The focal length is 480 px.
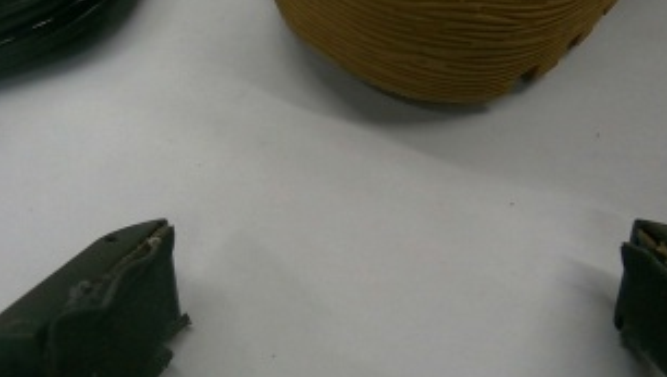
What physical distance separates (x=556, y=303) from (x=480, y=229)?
0.074ft

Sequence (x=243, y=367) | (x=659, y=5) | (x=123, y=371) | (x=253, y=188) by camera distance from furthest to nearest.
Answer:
(x=659, y=5)
(x=253, y=188)
(x=243, y=367)
(x=123, y=371)

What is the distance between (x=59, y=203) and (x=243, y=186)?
0.04 meters

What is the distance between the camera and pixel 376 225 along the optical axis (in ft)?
0.36

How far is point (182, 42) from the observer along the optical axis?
139mm

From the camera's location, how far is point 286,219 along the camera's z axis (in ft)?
0.36

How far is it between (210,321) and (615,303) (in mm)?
86

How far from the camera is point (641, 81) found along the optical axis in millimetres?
127

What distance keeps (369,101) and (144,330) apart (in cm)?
7.9

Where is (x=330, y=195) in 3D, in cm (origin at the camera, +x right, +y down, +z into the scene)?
(-0.1, 0.2, 11.3)

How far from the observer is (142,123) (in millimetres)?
125

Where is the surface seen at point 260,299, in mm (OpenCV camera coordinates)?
(-15, 24, 101)

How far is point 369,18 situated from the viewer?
101mm

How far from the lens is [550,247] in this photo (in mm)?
104

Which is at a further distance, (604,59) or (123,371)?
(604,59)

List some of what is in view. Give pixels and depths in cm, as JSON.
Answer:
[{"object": "tan boot sole", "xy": [450, 16], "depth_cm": 9.4}]

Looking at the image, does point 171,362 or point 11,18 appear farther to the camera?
point 11,18

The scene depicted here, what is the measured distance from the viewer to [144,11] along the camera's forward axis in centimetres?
14.7
